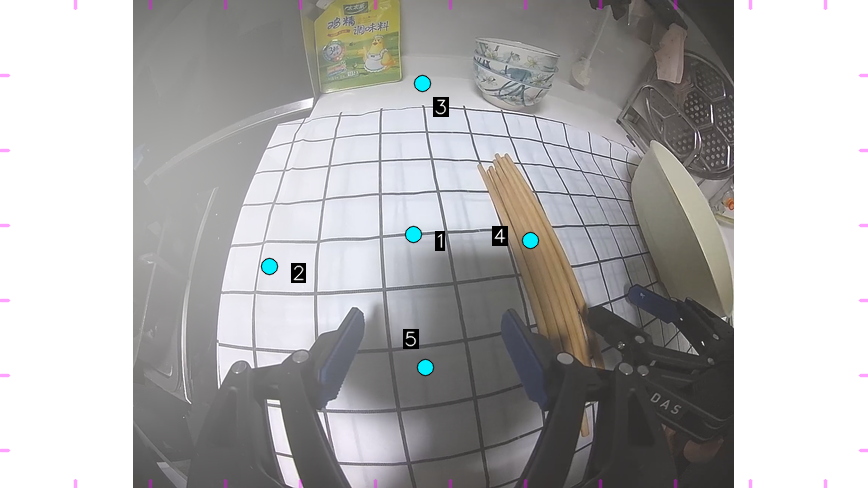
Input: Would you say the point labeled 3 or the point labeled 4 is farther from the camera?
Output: Farther: the point labeled 3
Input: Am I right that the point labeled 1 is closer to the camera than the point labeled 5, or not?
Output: No.
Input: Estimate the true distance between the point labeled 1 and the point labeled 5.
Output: Best guess: 0.091 m.
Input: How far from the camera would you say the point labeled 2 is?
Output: About 0.134 m from the camera.
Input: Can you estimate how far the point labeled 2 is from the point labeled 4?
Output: It comes to 0.199 m.
